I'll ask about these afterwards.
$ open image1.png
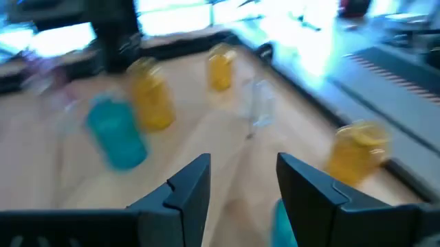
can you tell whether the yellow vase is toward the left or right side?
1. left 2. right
1.
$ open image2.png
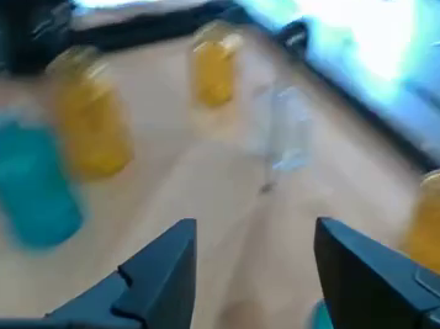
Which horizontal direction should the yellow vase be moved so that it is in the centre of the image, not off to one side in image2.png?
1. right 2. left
1.
